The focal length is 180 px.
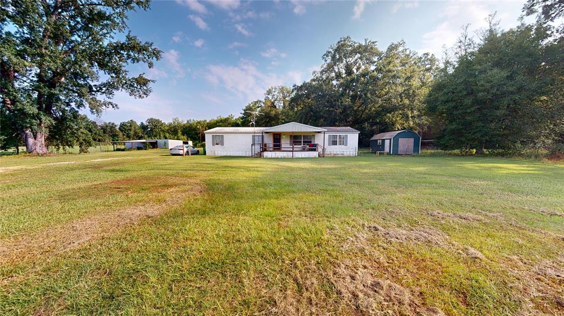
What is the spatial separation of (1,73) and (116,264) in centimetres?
2524

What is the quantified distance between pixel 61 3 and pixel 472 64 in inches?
1444

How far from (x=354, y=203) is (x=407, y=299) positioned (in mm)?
2365

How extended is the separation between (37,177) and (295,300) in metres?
9.96

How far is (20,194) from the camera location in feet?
14.6

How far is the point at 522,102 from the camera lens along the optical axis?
14750 mm

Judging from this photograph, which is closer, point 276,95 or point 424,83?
point 424,83

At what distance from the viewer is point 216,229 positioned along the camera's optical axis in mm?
2742

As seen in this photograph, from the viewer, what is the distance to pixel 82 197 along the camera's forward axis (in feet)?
13.8

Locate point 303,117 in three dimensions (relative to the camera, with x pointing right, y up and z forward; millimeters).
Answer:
(3103, 5735, 26375)

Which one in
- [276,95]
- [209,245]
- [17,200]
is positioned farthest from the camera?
[276,95]

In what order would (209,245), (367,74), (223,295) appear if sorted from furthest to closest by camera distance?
(367,74)
(209,245)
(223,295)

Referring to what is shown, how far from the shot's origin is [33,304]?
1.49m

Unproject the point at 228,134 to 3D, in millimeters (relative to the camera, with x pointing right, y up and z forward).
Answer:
(-5023, 2164, 17297)

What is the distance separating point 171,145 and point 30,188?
33530 millimetres

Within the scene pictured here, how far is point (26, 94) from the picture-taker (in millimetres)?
15156

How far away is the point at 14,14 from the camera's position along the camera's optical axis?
1373 centimetres

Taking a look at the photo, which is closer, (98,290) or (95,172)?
(98,290)

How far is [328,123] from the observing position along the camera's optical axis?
25344 mm

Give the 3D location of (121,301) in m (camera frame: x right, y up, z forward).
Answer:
(-1.30, -1.17, 1.50)

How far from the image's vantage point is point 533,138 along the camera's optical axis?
14.5 m

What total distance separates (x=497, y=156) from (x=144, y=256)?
78.6 feet

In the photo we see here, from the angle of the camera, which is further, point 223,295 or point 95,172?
point 95,172
